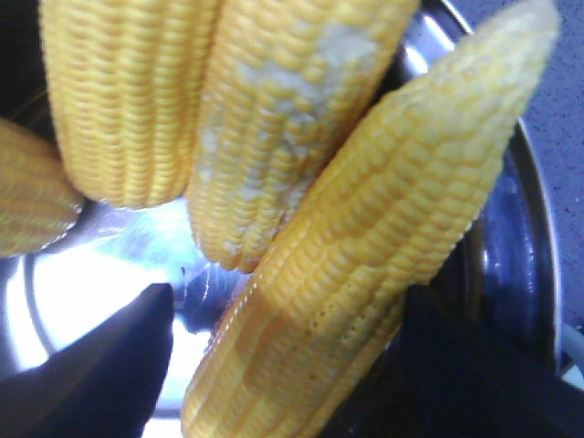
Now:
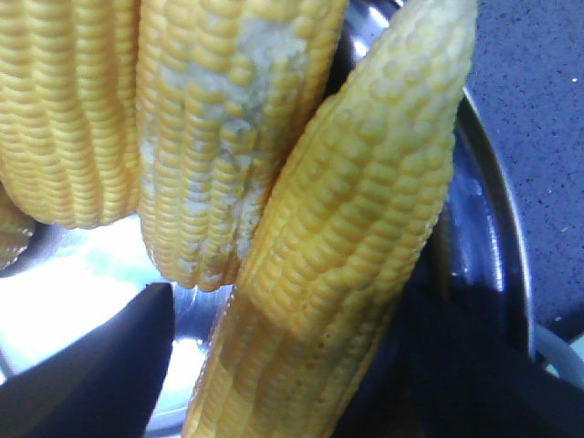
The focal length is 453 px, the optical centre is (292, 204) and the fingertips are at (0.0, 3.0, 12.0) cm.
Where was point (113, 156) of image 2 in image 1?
[170, 142]
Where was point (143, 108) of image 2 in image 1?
[212, 100]
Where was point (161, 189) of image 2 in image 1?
[218, 175]
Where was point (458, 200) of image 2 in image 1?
[494, 196]
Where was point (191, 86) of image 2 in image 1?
[265, 82]
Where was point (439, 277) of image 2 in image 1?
[471, 271]
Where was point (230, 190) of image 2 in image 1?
[284, 178]
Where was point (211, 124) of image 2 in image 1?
[277, 117]
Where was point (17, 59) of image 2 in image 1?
[110, 44]
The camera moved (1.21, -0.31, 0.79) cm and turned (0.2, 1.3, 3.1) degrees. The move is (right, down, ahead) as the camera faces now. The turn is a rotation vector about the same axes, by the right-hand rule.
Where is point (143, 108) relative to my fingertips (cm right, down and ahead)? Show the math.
In image 1: (212, 100)
Lens distortion: small
Corrected for the turn = (212, 100) rotated by (-0.2, -1.3, -3.1) degrees = (196, 106)
Disparity in x = 196 - 143 = 53 px
Pixels from centre = 196 - 292 = -96 px
Depth = (focal length · move right - pixels from centre · move ahead) / disparity = (453 · 1.21 - (-96) · 0.79) / 53 = (548.13 - (-75.84)) / 53 = 623.97 / 53 = 11.8 cm
Right of the camera = (x - centre x) · depth / focal length = (143 - 292) · 11.8 / 453 = -3.9 cm
Down from the camera = (y - centre y) · depth / focal length = (108 - 204) · 11.8 / 453 = -2.5 cm
Offset = (right, down, depth) - fingertips = (-3.9, -2.5, 11.8) - (0.0, 3.0, 12.0) = (-3.9, -5.5, -0.2) cm
Would the fingertips close on that exact spot? no
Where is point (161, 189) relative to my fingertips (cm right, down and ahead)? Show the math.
In image 1: (218, 175)
Lens distortion: small
Corrected for the turn = (218, 175) rotated by (-0.2, -1.3, -3.1) degrees = (206, 181)
Disparity in x = 206 - 161 = 45 px
Pixels from centre = 206 - 292 = -86 px
Depth = (focal length · move right - pixels from centre · move ahead) / disparity = (453 · 1.21 - (-86) · 0.79) / 45 = (548.13 - (-67.94)) / 45 = 616.07 / 45 = 13.7 cm
Right of the camera = (x - centre x) · depth / focal length = (161 - 292) · 13.7 / 453 = -4.0 cm
Down from the camera = (y - centre y) · depth / focal length = (189 - 204) · 13.7 / 453 = -0.5 cm
Offset = (right, down, depth) - fingertips = (-4.0, -0.5, 13.7) - (0.0, 3.0, 12.0) = (-4.0, -3.5, 1.7) cm
Would the fingertips close on that exact spot? no
